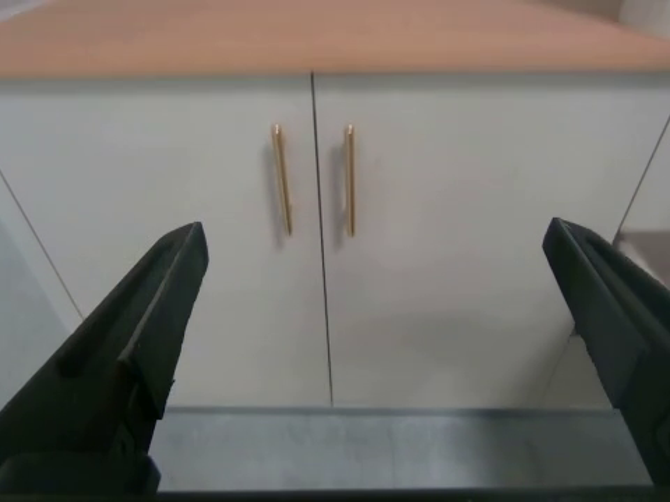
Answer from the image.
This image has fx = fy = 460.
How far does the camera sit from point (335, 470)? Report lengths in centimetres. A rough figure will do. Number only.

90

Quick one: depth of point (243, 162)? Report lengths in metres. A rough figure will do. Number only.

0.56

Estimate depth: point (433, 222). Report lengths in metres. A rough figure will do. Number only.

0.61

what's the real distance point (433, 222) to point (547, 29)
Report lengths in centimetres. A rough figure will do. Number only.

28

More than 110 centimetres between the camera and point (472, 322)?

No

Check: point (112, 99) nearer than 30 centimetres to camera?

No

